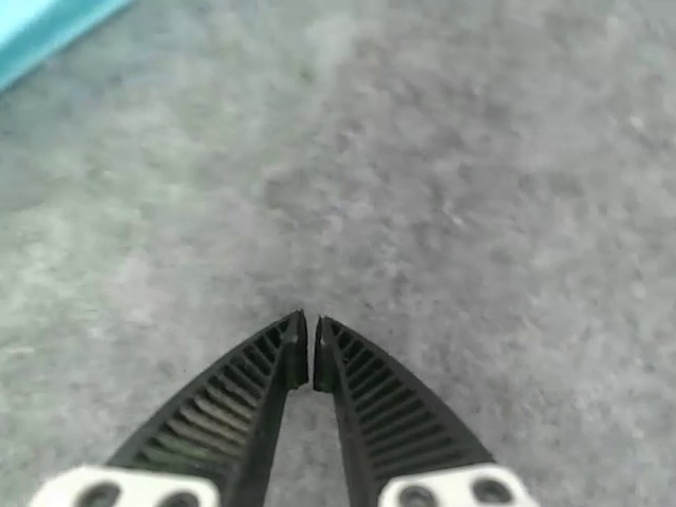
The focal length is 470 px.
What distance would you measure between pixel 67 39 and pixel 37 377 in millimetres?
94

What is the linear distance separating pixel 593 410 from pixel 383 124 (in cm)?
10.5

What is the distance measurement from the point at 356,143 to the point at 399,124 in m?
0.014

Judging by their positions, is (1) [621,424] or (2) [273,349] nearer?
(2) [273,349]

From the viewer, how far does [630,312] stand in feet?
0.474

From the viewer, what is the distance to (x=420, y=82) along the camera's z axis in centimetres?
14.4

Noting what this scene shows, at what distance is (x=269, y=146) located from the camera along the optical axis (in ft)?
0.455

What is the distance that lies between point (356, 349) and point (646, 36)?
0.136 metres

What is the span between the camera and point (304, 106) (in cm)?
14.1

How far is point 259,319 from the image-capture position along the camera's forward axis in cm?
13.4

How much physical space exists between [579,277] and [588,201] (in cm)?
2.4

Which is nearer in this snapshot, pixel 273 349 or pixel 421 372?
pixel 273 349

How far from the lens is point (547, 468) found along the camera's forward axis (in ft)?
0.456

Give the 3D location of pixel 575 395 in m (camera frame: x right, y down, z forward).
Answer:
(0.067, 0.042, 0.141)

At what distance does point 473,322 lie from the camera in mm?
140

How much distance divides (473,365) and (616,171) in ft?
0.245

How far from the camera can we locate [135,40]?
138 millimetres

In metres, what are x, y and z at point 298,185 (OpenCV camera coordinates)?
(-0.014, -0.020, 0.138)

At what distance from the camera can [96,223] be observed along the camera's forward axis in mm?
133

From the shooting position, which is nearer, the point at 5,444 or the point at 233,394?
the point at 233,394

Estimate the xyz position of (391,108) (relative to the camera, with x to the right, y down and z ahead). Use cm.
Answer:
(1.3, -4.4, 14.3)
